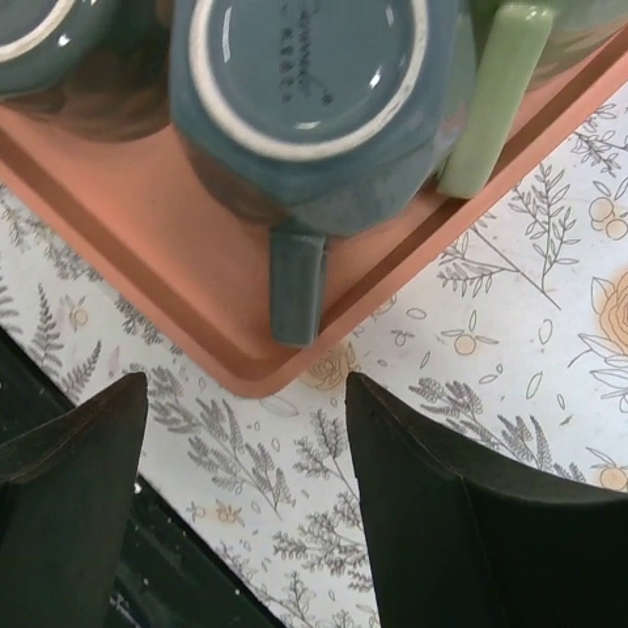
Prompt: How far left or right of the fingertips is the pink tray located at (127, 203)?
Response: 5.5 cm left to line up with the pink tray.

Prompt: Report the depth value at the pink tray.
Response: Looks like 23.5 cm.

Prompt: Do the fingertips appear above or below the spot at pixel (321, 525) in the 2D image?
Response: The fingertips appear above the spot at pixel (321, 525) in the 2D image.

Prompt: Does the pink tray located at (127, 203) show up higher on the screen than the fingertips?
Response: Yes.

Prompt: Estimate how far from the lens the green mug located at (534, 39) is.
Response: The green mug located at (534, 39) sits about 12.7 cm away.

